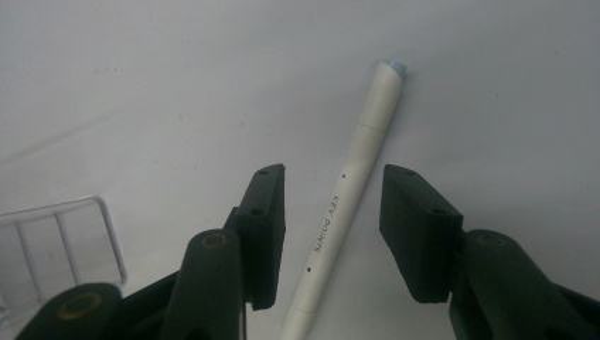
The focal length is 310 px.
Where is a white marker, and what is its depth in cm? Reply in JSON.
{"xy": [387, 88], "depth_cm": 12.4}
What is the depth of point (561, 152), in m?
0.12
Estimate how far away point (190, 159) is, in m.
0.17
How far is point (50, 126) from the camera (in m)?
0.20
